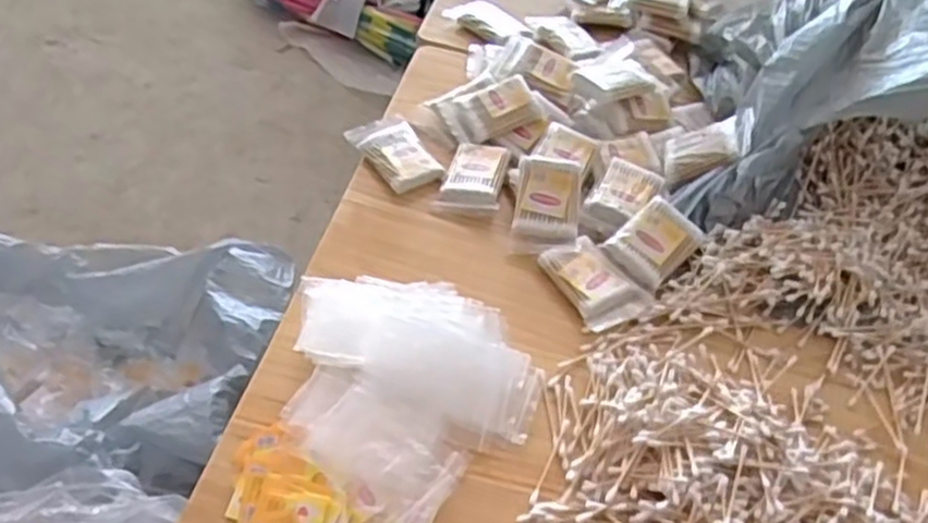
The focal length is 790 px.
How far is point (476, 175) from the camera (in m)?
0.689
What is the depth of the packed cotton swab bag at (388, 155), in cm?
71.3
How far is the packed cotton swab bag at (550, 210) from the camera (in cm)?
66.6
